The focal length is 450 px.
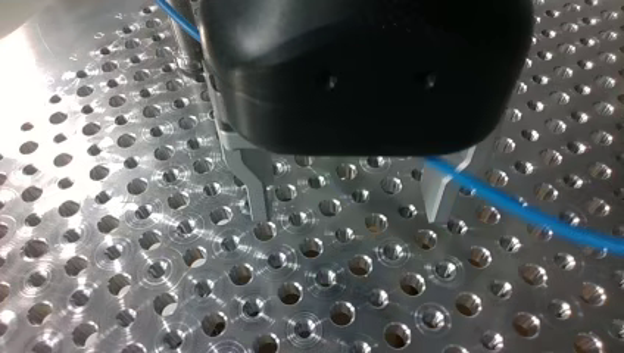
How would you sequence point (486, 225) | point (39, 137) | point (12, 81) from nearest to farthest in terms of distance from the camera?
1. point (486, 225)
2. point (39, 137)
3. point (12, 81)

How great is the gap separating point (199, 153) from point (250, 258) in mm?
60

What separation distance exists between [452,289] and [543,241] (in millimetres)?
43

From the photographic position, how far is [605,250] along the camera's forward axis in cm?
17.1

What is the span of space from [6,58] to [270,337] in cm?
21.7

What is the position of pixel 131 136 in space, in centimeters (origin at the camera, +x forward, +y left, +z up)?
(21.1, 8.7, 2.6)

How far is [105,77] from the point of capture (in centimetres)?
23.5

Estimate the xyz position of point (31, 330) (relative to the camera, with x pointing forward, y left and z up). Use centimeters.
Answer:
(15.9, 10.1, -5.0)

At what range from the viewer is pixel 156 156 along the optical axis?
8.05 inches

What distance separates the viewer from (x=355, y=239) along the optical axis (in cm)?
17.7

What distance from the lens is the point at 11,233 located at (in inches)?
7.16

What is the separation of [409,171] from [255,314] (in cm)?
8.9

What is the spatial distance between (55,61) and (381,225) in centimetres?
19.8

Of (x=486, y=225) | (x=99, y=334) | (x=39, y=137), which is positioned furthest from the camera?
(x=39, y=137)

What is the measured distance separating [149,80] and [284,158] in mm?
90

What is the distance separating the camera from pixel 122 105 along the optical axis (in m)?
0.223

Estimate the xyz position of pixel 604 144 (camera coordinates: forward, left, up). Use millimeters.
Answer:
(202, -129, 21)

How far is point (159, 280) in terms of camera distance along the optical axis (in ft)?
0.554

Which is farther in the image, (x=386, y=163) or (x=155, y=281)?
(x=386, y=163)

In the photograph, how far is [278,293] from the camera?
0.544 feet

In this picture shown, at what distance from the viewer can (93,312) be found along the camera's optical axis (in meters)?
0.162

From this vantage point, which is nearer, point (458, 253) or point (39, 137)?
point (458, 253)
